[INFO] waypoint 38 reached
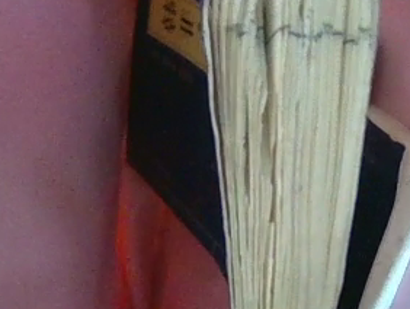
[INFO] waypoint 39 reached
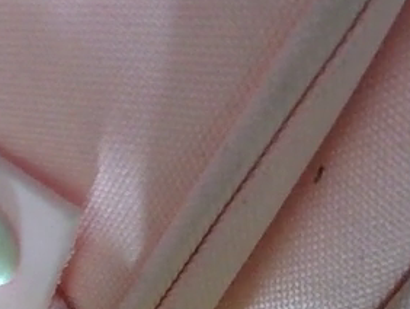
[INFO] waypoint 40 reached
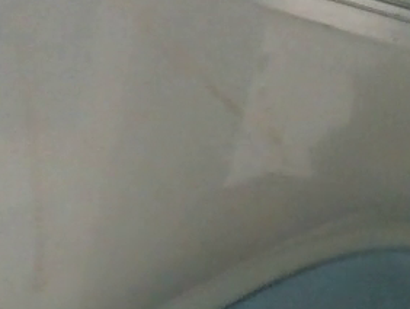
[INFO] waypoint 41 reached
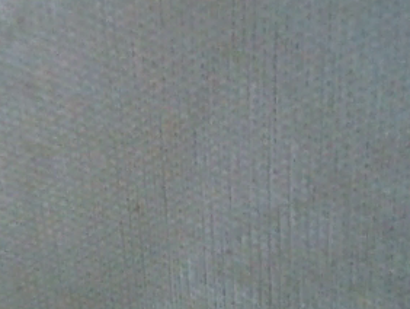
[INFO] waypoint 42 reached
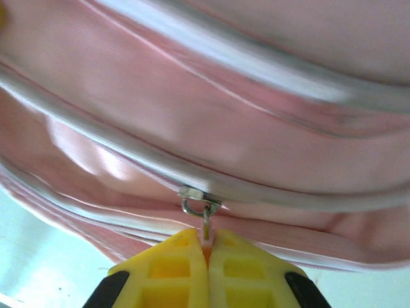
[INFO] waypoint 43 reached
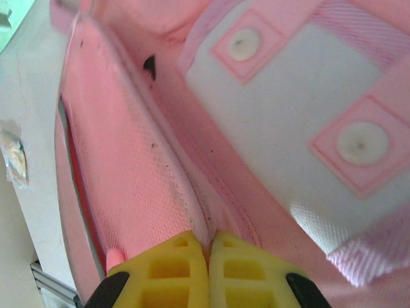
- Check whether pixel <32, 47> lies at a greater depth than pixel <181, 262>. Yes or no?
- yes
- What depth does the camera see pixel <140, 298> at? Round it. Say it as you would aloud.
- six centimetres
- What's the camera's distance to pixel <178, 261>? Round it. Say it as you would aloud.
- seven centimetres
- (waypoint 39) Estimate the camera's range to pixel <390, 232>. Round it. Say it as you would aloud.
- seven centimetres
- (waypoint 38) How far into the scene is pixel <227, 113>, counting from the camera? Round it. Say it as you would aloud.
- seven centimetres
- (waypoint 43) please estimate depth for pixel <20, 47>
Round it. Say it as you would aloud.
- thirty-nine centimetres
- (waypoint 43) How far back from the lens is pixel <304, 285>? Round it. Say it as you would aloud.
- six centimetres
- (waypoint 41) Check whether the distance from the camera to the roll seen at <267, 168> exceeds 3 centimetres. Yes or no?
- yes
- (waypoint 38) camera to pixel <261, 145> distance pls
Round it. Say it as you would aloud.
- seven centimetres
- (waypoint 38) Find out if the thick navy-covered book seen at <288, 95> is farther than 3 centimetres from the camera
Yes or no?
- yes
